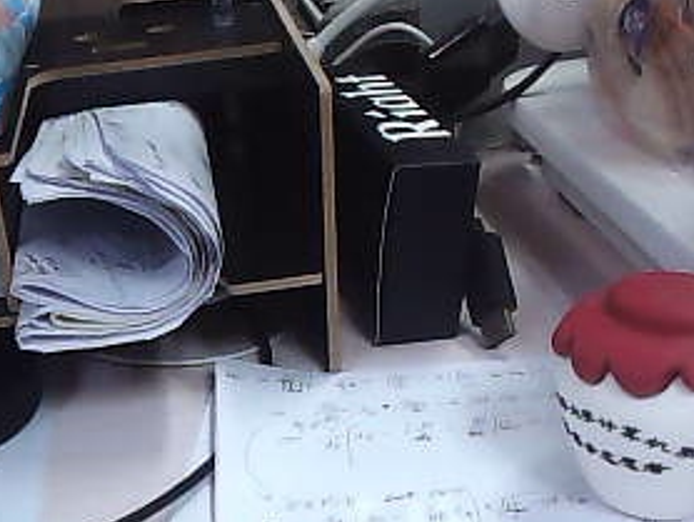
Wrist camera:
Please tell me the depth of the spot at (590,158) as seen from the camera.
21.5 in
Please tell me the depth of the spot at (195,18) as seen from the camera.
22.8 in
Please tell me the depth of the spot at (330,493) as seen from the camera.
15.8 in
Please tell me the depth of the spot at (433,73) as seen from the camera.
27.0 in
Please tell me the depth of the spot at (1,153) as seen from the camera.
16.6 in
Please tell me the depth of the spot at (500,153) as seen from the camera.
28.2 in
